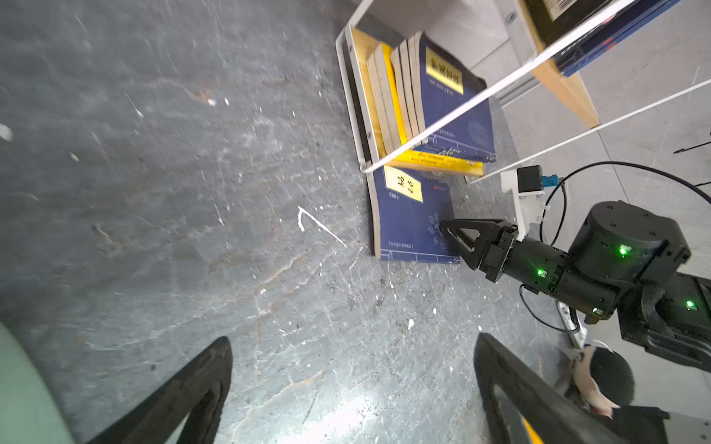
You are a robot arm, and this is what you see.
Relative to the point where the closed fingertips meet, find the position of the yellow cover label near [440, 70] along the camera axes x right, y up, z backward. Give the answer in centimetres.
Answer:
11.5, 22.6, -23.7
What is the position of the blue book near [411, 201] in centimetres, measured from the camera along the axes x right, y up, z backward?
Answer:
8.3, 1.4, -36.7
